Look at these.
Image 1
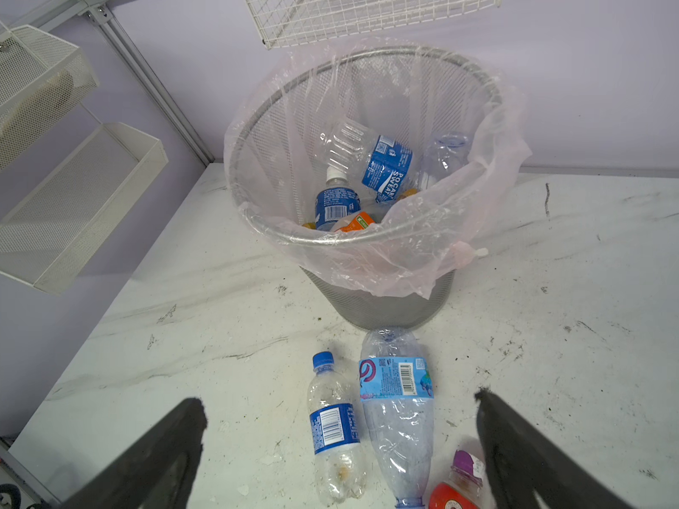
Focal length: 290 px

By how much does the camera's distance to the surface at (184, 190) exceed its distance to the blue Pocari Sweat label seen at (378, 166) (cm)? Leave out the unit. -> 47.3
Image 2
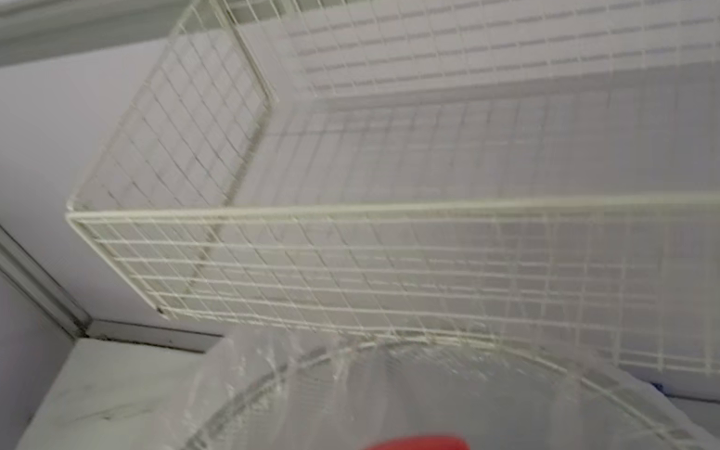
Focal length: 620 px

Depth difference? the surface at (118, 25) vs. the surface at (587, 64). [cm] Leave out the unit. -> 5.7
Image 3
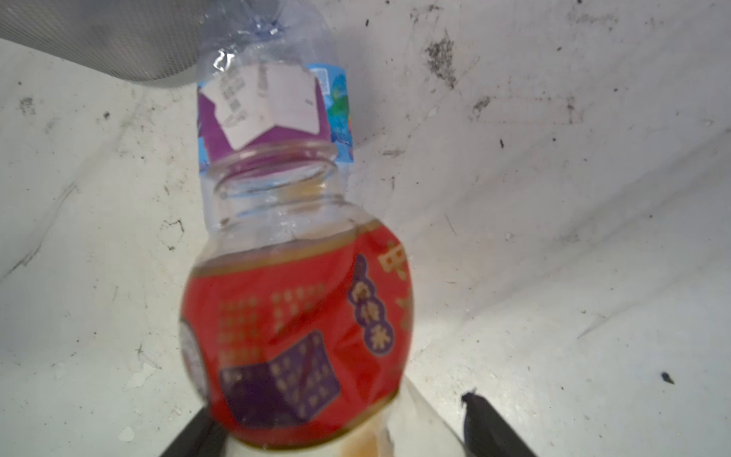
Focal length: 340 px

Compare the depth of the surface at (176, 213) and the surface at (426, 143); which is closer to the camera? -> surface at (426, 143)
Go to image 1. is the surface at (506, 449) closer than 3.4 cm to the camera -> no
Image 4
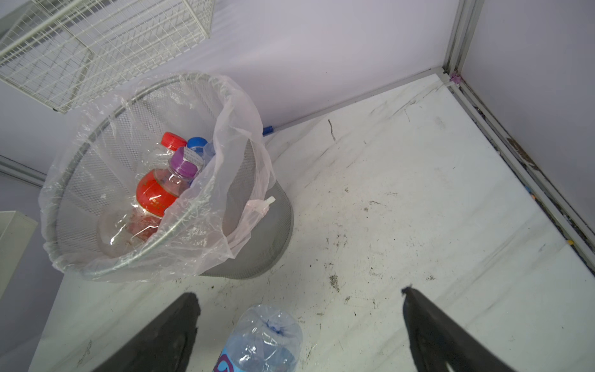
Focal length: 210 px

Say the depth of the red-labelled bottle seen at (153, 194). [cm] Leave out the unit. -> 23.6
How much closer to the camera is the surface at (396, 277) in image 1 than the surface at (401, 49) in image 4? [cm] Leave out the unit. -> 26.7
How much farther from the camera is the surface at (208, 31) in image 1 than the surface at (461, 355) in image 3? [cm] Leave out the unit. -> 34.5
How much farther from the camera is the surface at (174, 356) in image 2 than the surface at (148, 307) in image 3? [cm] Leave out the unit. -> 45.7
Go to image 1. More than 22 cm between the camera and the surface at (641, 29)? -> yes
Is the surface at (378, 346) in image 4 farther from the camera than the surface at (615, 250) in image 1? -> no
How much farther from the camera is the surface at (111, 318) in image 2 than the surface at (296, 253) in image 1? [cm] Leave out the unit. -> 57.2
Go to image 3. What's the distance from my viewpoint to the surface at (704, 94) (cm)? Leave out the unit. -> 16.9
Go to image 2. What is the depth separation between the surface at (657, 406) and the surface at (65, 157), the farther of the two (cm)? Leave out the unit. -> 32.4
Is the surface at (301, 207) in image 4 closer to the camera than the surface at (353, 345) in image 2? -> no
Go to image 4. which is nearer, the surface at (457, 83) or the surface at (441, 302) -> surface at (441, 302)
